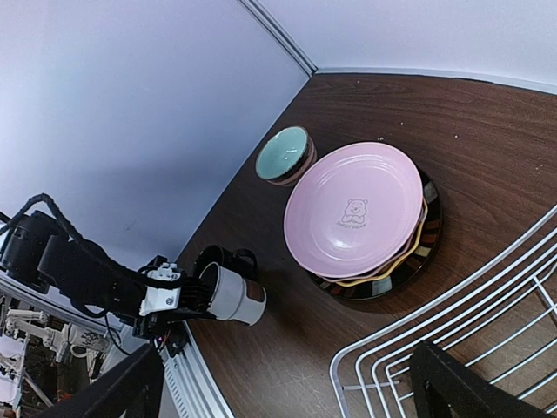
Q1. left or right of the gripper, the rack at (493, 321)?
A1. Right.

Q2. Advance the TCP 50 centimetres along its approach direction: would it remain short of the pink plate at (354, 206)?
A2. No.

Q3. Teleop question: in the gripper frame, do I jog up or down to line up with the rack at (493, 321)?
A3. Down.

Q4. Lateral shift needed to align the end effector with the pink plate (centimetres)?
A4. Right 9.5 centimetres.

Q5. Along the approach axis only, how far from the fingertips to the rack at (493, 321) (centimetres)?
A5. 11.6 centimetres.

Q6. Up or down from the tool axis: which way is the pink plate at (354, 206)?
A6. Down.

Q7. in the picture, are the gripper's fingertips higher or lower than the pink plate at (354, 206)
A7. Lower.

